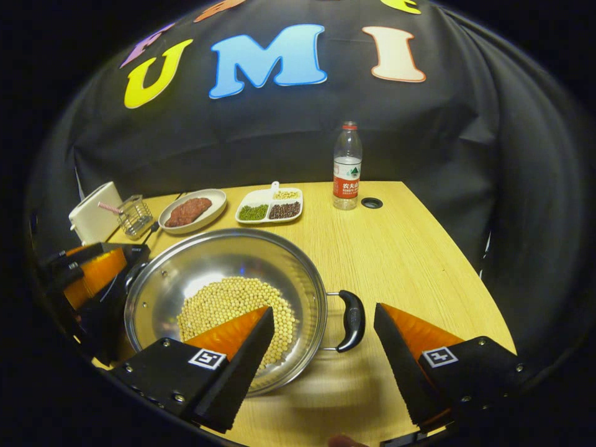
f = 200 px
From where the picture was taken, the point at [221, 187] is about 0.651m away.
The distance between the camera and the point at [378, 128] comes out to 0.476m.
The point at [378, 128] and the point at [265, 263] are 0.500m apart.
